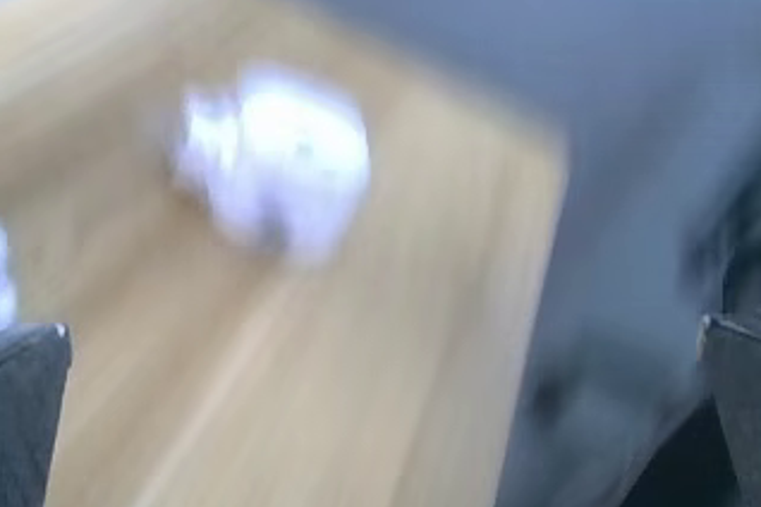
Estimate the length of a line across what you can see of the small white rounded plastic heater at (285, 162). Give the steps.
Actual span ≈ 8.0 cm
Endpoints: (181, 128), (367, 190)
Span in pixels = √((367 - 181)² + (190 - 128)²) = 196 px
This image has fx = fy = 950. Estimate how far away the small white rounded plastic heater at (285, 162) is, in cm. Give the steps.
Depth = focal length · actual span / span in pixels = 950 · 8.0 / 196 = 38.8 cm
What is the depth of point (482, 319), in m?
0.41
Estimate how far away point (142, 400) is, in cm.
29.5
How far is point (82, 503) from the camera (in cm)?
25.8
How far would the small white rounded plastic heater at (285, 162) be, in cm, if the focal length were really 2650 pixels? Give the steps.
Depth = focal length · actual span / span in pixels = 2650 · 8.0 / 196 = 108.2 cm
